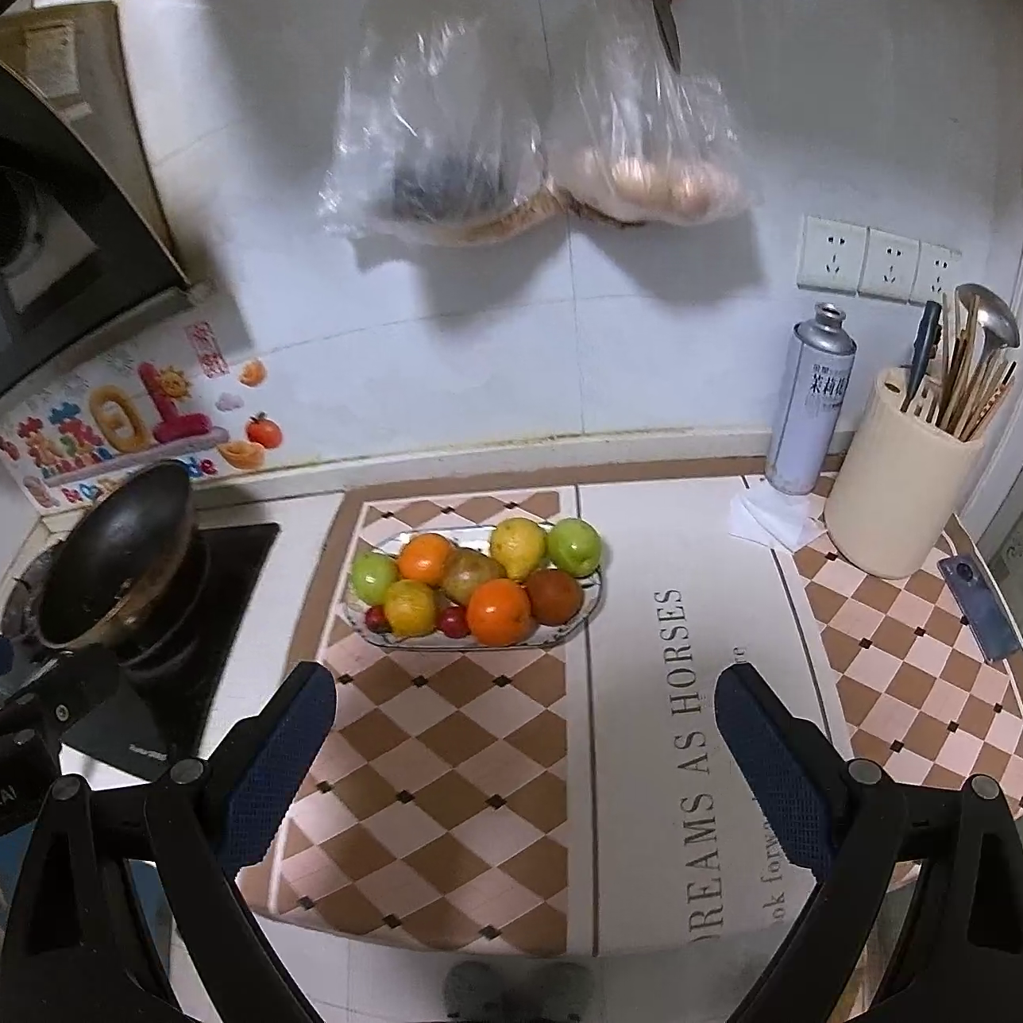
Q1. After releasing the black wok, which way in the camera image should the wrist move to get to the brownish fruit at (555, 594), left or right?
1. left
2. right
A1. 2. right

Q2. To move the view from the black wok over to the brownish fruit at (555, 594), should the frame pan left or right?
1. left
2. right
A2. 2. right

